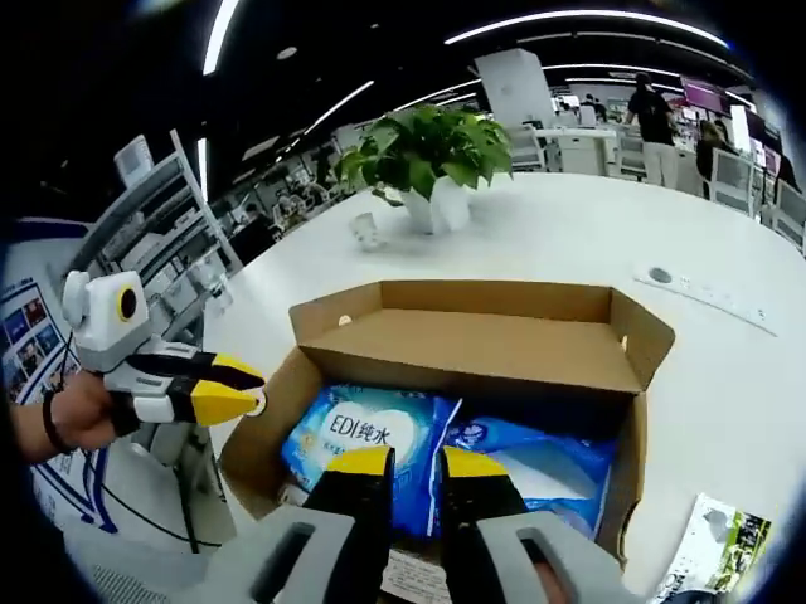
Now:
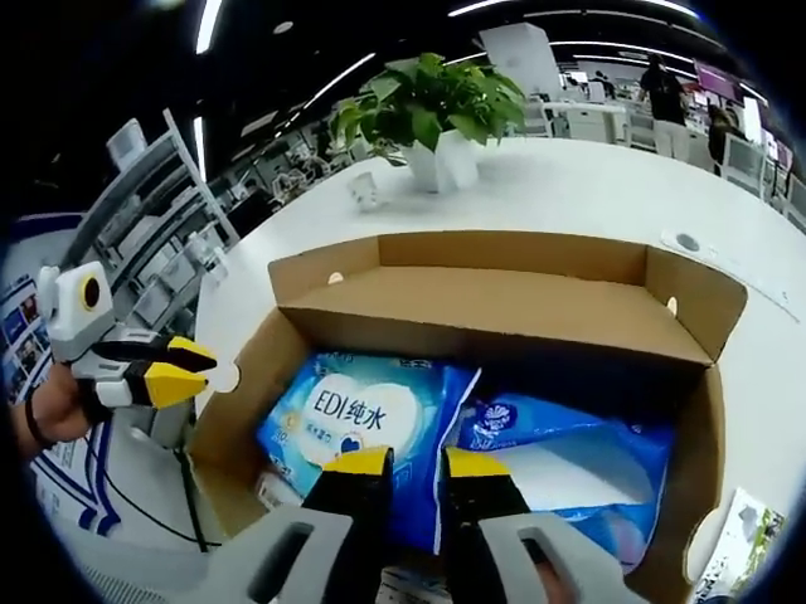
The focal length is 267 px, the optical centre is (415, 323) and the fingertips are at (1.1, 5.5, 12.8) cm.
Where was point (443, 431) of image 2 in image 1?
[434, 446]
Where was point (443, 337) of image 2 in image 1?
[435, 376]
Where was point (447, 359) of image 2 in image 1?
[437, 391]
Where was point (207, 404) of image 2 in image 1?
[237, 425]
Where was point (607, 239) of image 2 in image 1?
[578, 285]
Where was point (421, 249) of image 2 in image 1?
[418, 295]
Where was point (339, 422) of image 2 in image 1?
[352, 440]
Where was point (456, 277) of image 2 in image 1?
[443, 322]
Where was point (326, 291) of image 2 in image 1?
[338, 332]
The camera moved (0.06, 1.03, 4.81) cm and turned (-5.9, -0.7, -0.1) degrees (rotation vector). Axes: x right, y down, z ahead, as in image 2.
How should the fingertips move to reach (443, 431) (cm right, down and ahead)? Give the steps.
Same point in image 1: (434, 446)
Lens distortion: too large to triangulate
Depth ≈ 12.0 cm
Right of the camera ≈ 1.3 cm
Down from the camera ≈ 5.2 cm
Offset = (right, down, depth) − fingertips = (1.3, 5.2, 12.0) − (1.1, 5.5, 12.8) = (0.2, -0.3, -0.8) cm
Between the fingers? yes
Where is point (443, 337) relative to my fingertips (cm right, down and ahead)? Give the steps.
Same point in image 1: (435, 376)
Lens distortion: small
Without the rotation = (435, 376) rotated by (5.9, 0.7, 0.1) degrees = (438, 348)
Disparity in y = 348 − 337 = 11 px
Pixels from centre = 348 − 323 = 25 px
Depth = (focal length × move down − pixels from centre × move ahead) / disparity = (267 × 1.03 − 25 × 4.81) / 11 = (275.01 − 120.25) / 11 = 154.76 / 11 = 14.1 cm
Right of the camera = (x − centre x) × depth / focal length = (443 − 415) × 14.1 / 267 = 1.5 cm
Down from the camera = (y − centre y) × depth / focal length = (337 − 323) × 14.1 / 267 = 0.7 cm
Offset = (right, down, depth) − fingertips = (1.5, 0.7, 14.1) − (1.1, 5.5, 12.8) = (0.4, -4.8, 1.3) cm
Between the fingers? no
